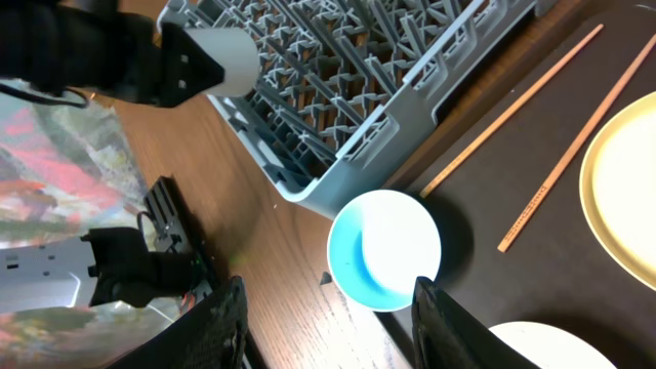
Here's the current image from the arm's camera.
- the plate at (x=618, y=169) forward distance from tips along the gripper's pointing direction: 0.195 meters
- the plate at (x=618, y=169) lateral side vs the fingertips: Right
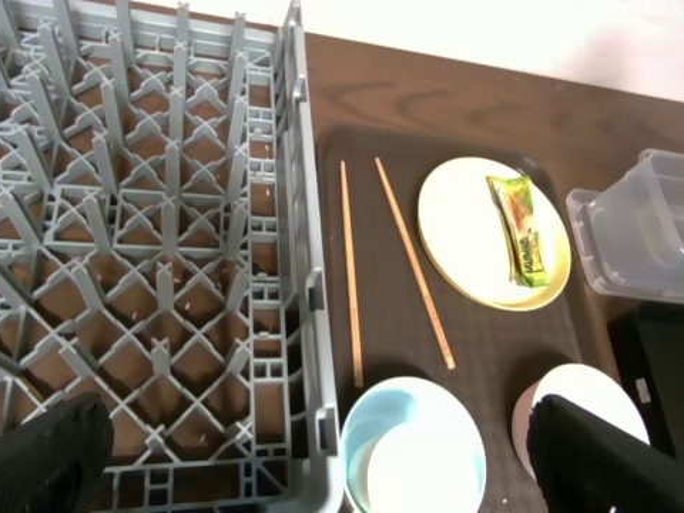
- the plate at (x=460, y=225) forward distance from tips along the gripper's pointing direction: 0.401 meters
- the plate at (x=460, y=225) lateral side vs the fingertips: Right
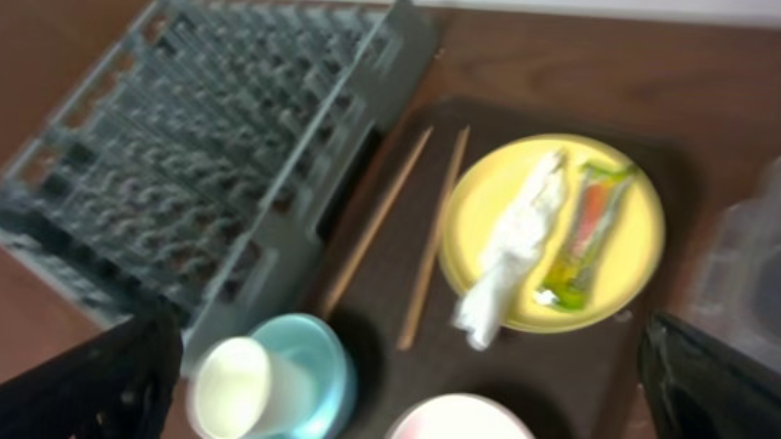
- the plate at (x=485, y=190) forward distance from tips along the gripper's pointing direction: 0.343 meters
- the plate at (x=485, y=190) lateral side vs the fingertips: Right
